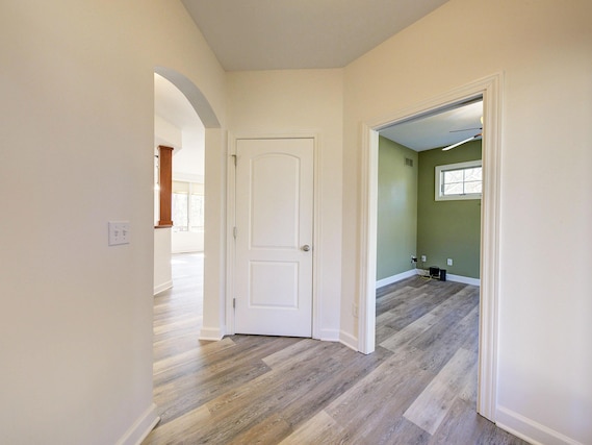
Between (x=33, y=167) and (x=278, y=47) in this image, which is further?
(x=278, y=47)

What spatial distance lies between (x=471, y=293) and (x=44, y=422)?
473 centimetres

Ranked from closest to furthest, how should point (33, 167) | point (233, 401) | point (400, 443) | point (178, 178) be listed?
1. point (33, 167)
2. point (400, 443)
3. point (233, 401)
4. point (178, 178)

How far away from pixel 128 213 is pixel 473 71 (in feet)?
7.00

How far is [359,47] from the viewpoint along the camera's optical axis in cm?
206

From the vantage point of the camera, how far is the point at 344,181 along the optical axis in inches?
91.1

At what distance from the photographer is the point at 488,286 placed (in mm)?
1409

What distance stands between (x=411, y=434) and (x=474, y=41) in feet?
7.65

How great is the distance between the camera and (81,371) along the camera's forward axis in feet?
3.37

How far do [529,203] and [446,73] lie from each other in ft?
3.20

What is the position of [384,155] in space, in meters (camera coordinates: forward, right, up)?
(4.33, 1.57, 1.18)

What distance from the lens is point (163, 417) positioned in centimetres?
147

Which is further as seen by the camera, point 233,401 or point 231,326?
point 231,326

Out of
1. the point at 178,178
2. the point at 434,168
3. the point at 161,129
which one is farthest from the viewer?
the point at 178,178

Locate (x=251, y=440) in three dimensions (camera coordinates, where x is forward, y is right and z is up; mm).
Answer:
(1311, -237, -1158)

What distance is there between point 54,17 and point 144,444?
194 cm

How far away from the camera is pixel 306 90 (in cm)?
238

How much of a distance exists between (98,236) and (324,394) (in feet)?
5.33

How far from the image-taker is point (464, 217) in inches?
175

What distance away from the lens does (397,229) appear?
4696 mm

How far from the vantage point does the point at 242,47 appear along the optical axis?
208 cm

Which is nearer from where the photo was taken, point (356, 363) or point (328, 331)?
point (356, 363)

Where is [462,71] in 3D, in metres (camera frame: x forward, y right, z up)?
(1.54, 1.06, 0.96)
